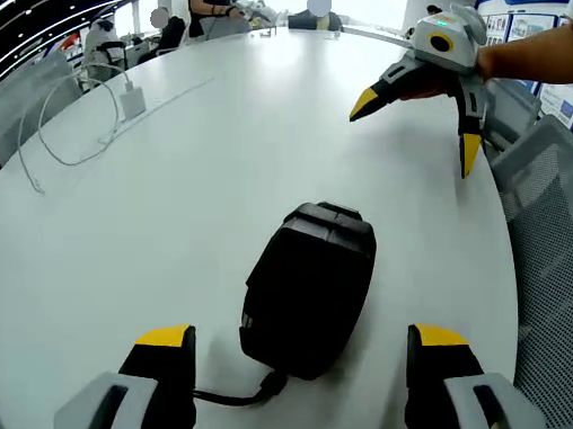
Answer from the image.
viewer distance to the tape measure near (308, 286) ... 8.1 centimetres
sensor-to-pixel (296, 186) distance ... 23.3 centimetres
relative depth pixel (382, 325) wrt pixel (371, 417) ... 4.2 centimetres
pixel (222, 238) distance to camera ... 19.2 centimetres
